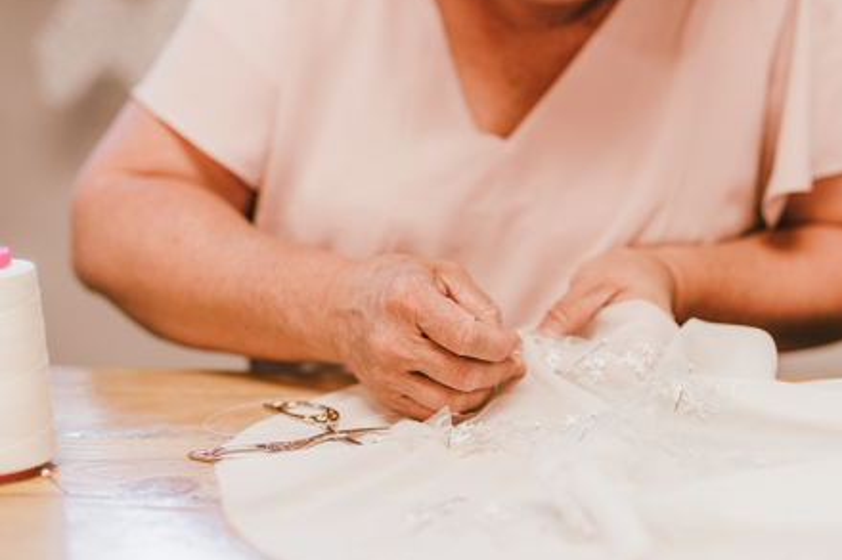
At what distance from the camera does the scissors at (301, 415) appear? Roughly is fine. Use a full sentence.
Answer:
The camera is separated from the scissors at (301, 415) by 783 mm.
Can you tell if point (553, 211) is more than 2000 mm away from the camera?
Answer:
No
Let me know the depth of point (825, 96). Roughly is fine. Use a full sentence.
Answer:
The camera is separated from point (825, 96) by 955 mm.
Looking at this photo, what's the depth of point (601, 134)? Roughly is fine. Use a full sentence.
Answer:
Along the camera's viewing axis, point (601, 134) is 957 mm out.
